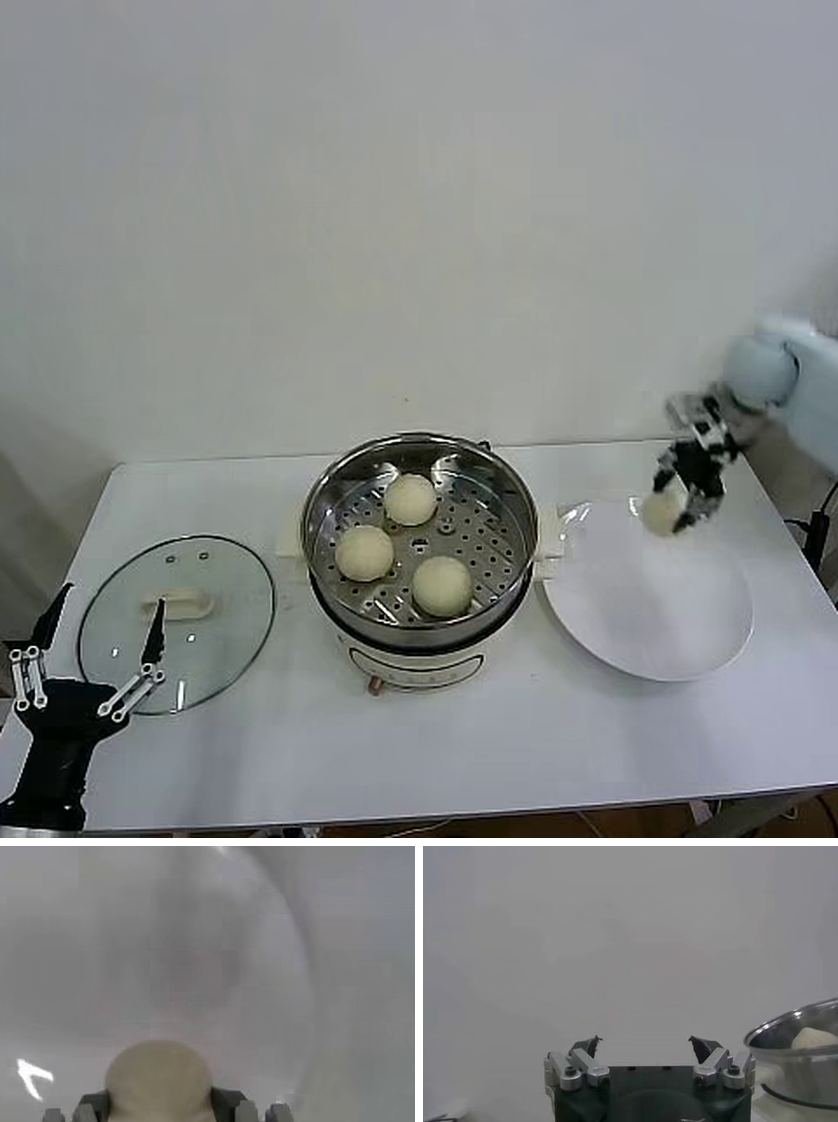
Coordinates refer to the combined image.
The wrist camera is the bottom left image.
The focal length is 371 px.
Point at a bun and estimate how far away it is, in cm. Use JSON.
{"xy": [158, 1085], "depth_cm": 21.8}
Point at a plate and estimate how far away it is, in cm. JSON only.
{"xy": [17, 975], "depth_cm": 29.7}
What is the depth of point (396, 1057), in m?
0.329
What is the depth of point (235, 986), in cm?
31.0
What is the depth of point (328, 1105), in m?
0.326
